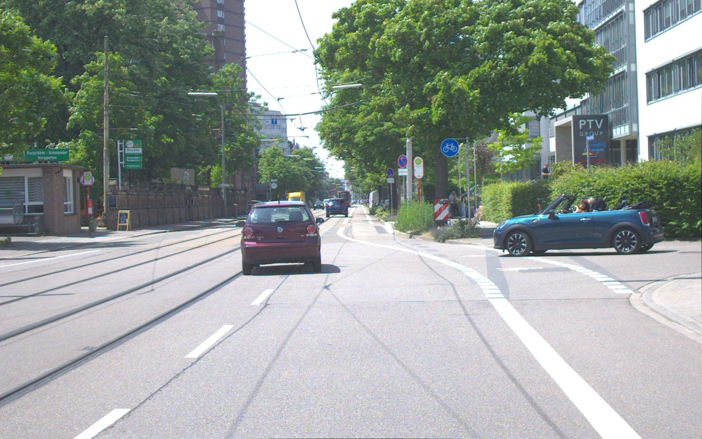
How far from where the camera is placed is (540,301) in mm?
18313

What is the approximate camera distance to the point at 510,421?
348 inches

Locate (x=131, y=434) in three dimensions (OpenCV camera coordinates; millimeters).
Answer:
(-1448, 1455, 8368)

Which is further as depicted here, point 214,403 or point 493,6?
point 493,6

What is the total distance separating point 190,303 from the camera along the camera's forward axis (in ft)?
63.5

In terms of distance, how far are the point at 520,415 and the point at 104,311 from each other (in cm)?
1021

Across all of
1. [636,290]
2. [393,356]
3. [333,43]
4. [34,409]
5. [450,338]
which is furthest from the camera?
[333,43]

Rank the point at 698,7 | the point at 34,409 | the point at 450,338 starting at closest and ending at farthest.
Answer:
the point at 34,409 → the point at 450,338 → the point at 698,7

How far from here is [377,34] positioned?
146ft

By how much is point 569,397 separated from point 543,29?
112 ft

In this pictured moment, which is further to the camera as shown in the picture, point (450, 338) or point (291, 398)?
point (450, 338)

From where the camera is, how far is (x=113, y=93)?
7511cm

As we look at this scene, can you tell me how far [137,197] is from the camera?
73105 mm

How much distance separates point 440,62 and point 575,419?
36.7m

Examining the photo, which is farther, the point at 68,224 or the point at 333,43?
the point at 68,224

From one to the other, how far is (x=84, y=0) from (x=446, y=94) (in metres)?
43.7

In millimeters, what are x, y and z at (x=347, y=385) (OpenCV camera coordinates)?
(-12, 1434, 10646)

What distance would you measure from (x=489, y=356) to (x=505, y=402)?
9.00 ft

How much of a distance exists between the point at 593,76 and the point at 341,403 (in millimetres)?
34437

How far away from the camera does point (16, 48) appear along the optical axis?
47959 mm

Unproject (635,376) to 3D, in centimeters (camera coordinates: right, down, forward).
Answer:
(256, 143, 1117)

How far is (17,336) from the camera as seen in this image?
15.0m

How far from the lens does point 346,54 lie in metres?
47.5
